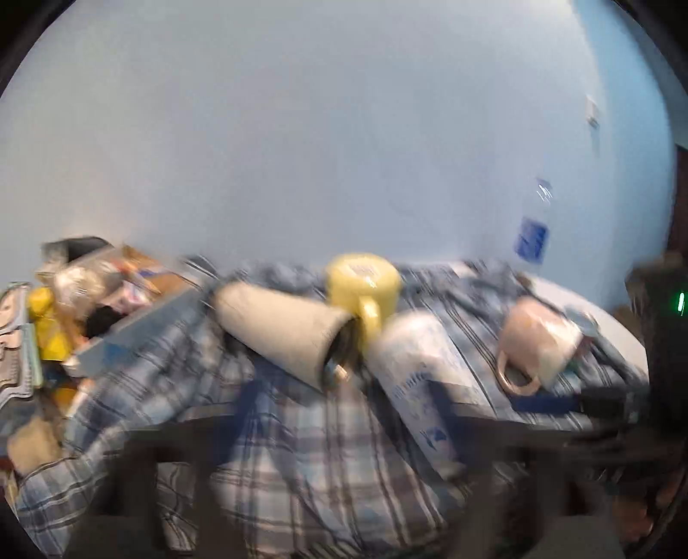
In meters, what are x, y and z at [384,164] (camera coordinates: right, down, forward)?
(0.071, -0.224, 0.430)

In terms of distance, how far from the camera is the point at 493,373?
0.915 ft

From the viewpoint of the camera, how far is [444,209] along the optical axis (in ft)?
1.636

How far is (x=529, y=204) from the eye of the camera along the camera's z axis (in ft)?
1.354

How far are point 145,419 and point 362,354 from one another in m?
0.240

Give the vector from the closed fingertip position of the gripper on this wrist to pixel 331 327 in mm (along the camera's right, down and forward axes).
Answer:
(-10, -3, 96)

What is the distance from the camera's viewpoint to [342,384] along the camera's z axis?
268 millimetres

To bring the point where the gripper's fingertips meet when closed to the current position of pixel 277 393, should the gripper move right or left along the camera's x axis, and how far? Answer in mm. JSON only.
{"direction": "left", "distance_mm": 68}

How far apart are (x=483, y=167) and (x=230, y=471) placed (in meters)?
0.647

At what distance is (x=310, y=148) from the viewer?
0.390 m

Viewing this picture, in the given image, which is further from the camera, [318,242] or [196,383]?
[318,242]

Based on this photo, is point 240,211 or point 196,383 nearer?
point 196,383

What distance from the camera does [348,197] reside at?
1.468 ft

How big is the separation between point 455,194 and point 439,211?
0.172 ft

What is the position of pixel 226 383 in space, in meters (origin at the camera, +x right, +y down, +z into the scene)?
(-0.129, 0.102, 0.257)

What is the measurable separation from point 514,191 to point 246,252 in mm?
616

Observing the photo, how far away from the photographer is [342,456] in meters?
0.196

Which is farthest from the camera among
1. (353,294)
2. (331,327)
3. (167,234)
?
(167,234)

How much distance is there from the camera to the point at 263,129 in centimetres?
35.5

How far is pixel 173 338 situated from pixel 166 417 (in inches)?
3.96

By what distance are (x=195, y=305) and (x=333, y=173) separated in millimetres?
303

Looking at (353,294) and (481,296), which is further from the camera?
(481,296)

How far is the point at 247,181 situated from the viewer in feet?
1.287

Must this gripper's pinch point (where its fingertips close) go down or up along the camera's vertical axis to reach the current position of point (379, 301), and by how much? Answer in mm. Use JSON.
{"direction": "up", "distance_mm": 23}

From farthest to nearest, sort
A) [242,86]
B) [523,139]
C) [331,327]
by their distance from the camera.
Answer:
[523,139]
[242,86]
[331,327]

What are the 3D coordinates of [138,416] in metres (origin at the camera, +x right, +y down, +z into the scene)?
(-0.192, 0.117, 0.170)

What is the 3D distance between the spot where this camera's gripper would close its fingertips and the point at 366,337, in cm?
13.6
